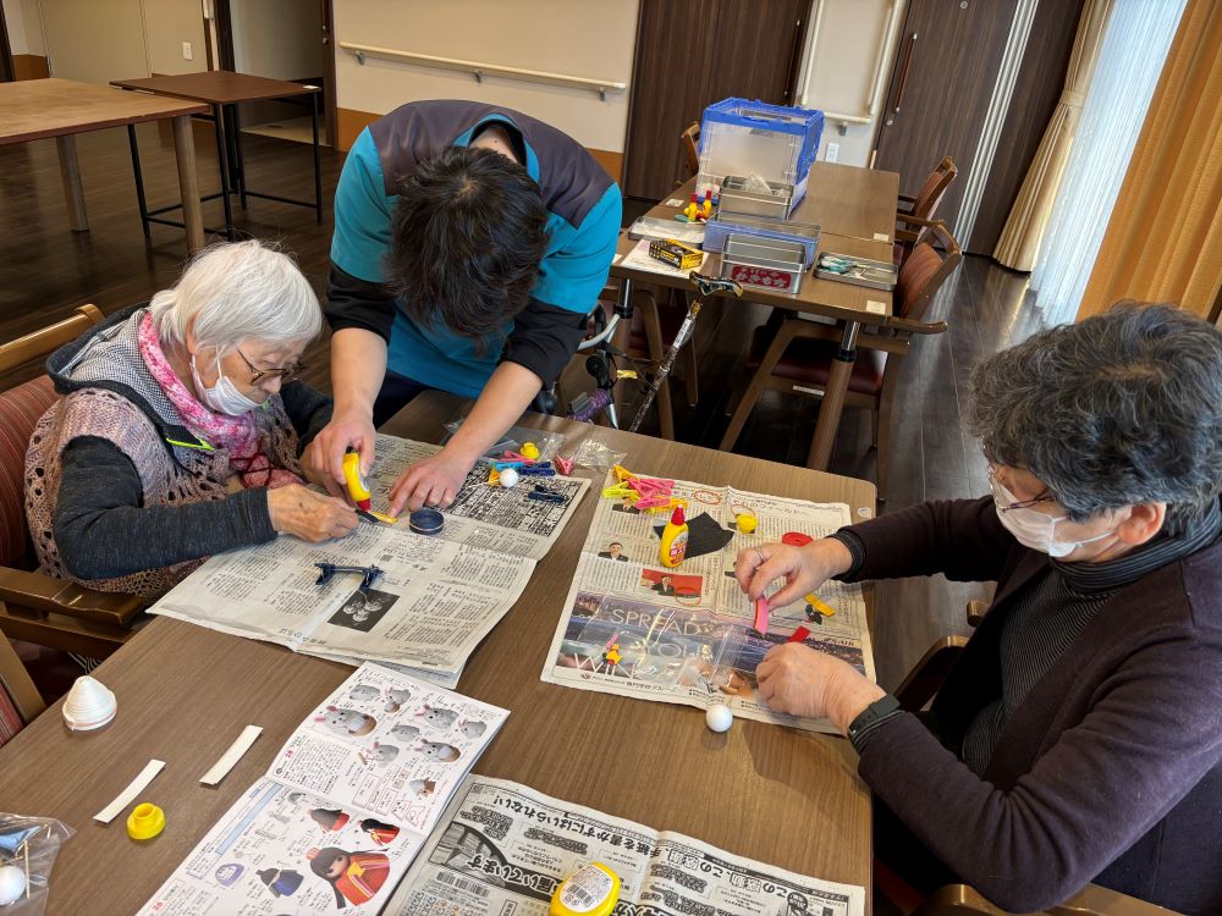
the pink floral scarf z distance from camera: 1.59 meters
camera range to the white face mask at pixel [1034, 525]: 1.27 meters
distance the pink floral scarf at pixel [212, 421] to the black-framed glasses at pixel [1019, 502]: 1.09 meters
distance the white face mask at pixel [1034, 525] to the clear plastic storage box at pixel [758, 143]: 2.40 meters
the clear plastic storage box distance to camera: 3.44 meters
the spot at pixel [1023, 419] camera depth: 1.18 meters
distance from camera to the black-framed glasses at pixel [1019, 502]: 1.28 meters
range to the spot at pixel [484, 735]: 1.22 meters
